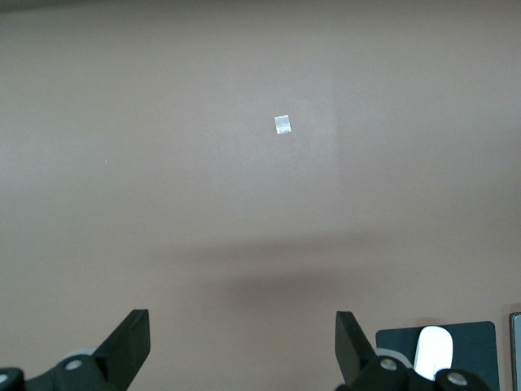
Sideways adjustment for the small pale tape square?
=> Right: 4.4 centimetres.
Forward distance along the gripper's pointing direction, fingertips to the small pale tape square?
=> 39.6 centimetres.
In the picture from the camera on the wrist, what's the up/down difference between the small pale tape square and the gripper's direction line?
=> Up: 15.4 centimetres.
